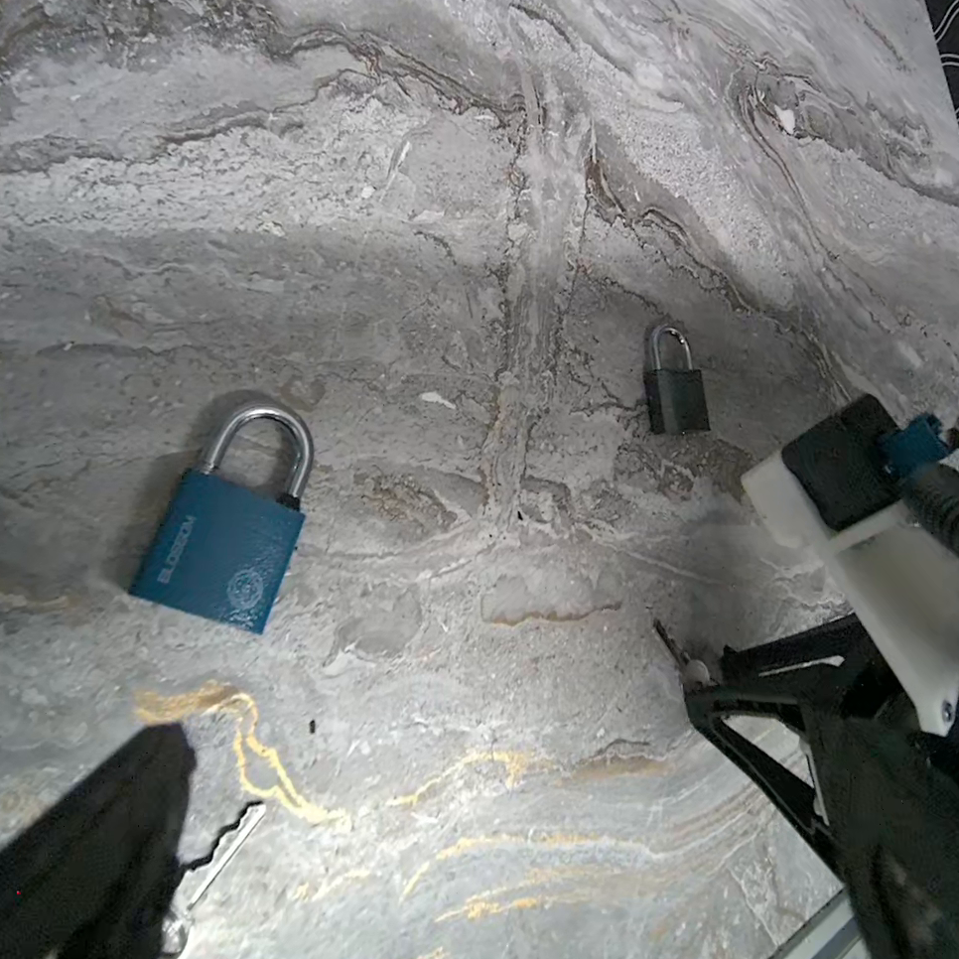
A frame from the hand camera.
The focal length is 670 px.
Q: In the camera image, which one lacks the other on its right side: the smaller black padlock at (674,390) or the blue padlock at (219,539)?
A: The smaller black padlock
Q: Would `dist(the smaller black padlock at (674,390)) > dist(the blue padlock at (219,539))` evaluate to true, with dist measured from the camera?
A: Yes
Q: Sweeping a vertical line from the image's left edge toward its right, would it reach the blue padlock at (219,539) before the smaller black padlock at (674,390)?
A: Yes
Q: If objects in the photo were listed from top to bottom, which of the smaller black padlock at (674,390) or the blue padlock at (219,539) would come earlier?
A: The smaller black padlock
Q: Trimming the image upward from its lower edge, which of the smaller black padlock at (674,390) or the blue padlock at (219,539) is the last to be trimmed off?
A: The smaller black padlock
